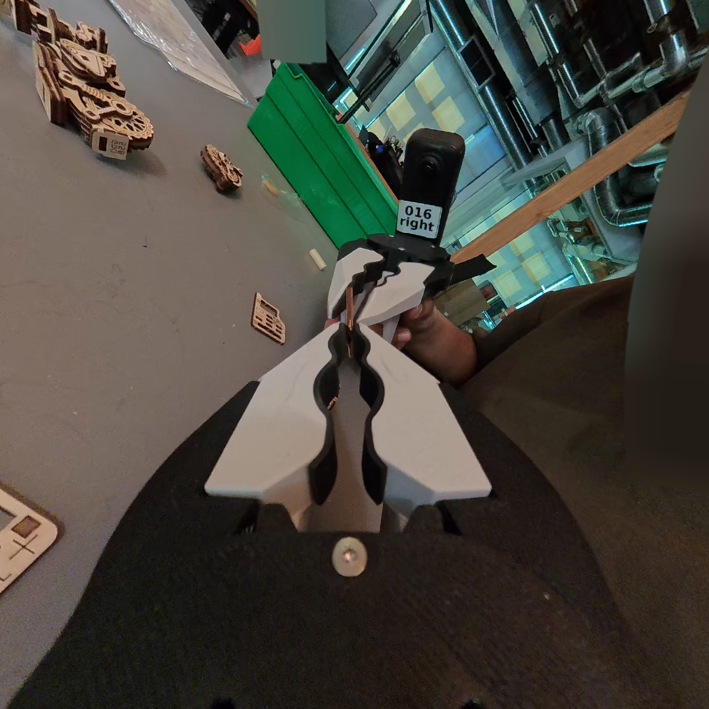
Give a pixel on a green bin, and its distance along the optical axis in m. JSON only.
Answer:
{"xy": [318, 153], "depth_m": 0.418}

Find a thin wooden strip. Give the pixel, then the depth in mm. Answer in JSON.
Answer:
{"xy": [349, 301], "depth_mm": 155}

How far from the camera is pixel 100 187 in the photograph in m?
0.165

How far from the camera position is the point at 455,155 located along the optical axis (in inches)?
8.87

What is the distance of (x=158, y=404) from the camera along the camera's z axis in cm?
12.9

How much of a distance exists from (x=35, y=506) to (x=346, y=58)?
6784 millimetres

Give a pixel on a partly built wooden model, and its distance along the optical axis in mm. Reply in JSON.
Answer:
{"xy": [92, 88], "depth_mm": 168}

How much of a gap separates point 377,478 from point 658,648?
0.188 m

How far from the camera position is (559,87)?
3401 millimetres

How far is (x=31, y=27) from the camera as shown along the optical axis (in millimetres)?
170

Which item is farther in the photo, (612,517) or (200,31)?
(200,31)

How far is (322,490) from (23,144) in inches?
8.33

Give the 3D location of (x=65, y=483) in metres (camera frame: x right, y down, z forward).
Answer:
(-0.091, 0.041, 0.094)

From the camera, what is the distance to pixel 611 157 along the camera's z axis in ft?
7.240

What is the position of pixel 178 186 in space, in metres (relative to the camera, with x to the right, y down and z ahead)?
(-0.132, -0.126, 0.223)

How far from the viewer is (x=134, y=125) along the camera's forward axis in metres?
0.185

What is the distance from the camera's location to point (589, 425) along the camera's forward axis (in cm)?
23.5

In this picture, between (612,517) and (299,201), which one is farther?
(299,201)

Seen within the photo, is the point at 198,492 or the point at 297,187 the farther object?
the point at 297,187

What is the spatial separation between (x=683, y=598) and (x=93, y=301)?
312mm
